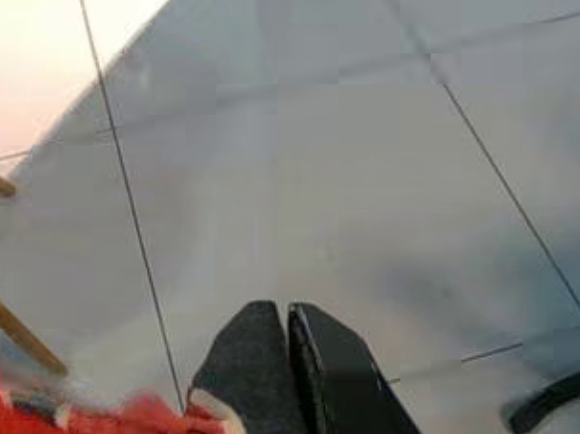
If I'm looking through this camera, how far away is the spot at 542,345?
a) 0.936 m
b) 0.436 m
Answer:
a
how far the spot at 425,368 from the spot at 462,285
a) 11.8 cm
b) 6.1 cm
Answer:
a
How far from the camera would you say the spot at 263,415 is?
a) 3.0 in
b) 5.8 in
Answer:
a
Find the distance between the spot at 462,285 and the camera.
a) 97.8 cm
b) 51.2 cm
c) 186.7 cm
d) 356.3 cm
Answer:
a
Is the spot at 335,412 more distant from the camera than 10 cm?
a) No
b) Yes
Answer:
a
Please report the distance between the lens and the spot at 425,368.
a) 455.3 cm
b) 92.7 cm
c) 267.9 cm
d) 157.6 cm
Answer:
b
